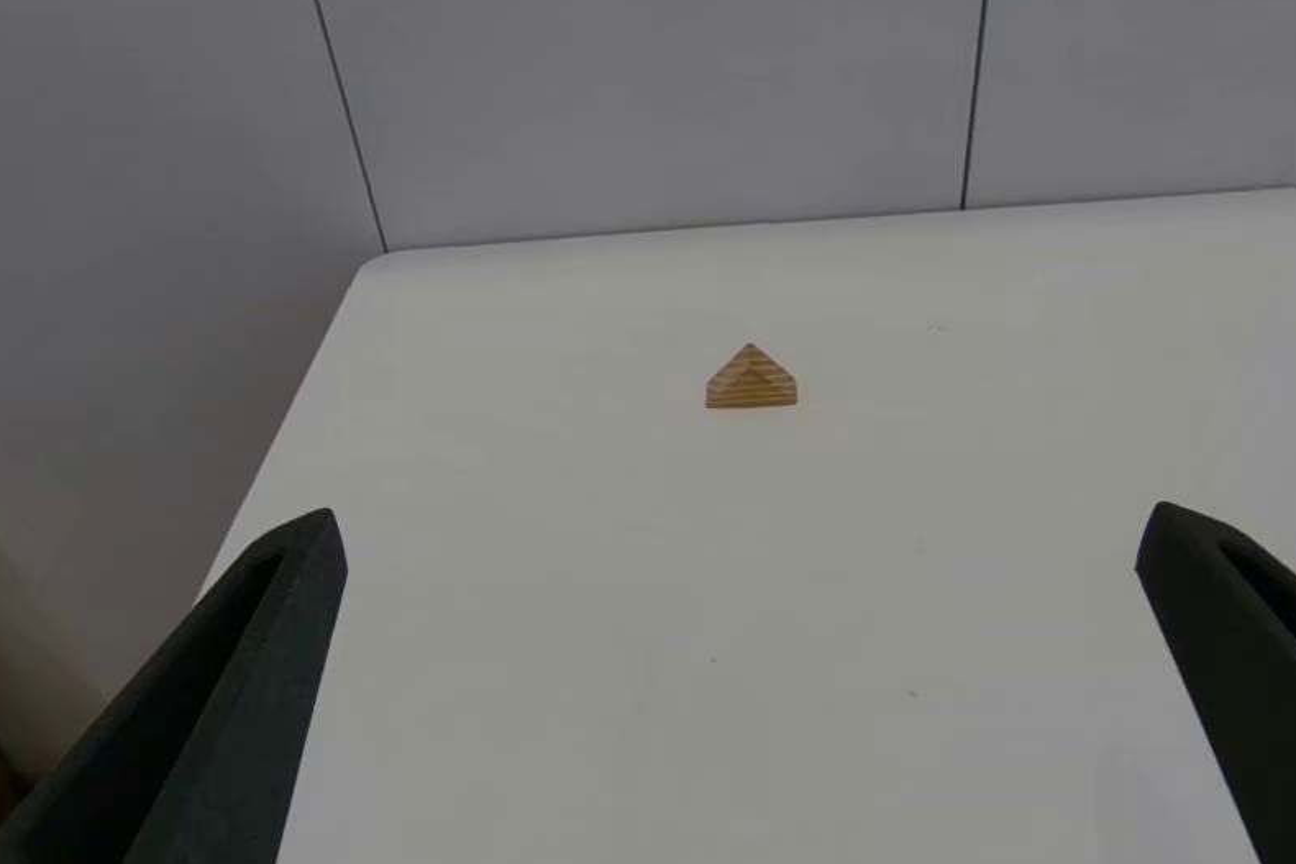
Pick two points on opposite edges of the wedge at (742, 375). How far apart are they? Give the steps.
Physical span ≈ 4.3 cm
Endpoints: (713, 377), (793, 374)
Span in pixels = sqrt((793 - 713)^2 + (377 - 374)^2) = 80 px
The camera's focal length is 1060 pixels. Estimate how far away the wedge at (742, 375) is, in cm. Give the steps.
Depth = focal length * physical span / span in pixels = 1060 * 4.3 / 80 = 57.0 cm
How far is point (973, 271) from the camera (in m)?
0.650
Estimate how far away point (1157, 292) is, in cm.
61.6
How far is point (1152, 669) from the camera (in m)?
0.411
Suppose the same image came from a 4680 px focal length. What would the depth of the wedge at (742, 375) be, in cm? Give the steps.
Depth = focal length * physical span / span in pixels = 4680 * 4.3 / 80 = 251.6 cm
